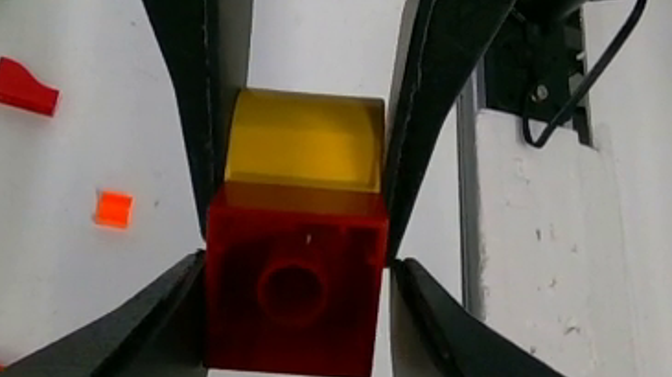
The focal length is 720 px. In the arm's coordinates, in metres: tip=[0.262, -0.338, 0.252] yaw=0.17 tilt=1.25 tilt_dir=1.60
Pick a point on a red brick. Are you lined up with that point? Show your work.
Red brick: at (295, 287)
Going straight down, the gripper lands at: (300, 270)
Gap right in the picture ≈ -0.005 m
Gap up in the picture ≈ -0.006 m
Picture right, in the arm's axes = (cos(yaw), sin(yaw)) = (cos(0.17), sin(0.17)) = (0.986, 0.169)
Picture up, in the arm's axes = (-sin(yaw), cos(yaw)) = (-0.169, 0.986)
Move = gap right · picture right + gap up · picture up = -0.005 · (0.986, 0.169) + (-0.006) · (-0.169, 0.986) = (-0.004, -0.007) m
Target = tip + move = (0.262, -0.338) + (-0.004, -0.007) = (0.258, -0.345) m
Distance to move = √((-0.004)² + (-0.007)²) = 0.008 m
Lined up (within 0.02 m)? 0.008 < 0.02, so yes
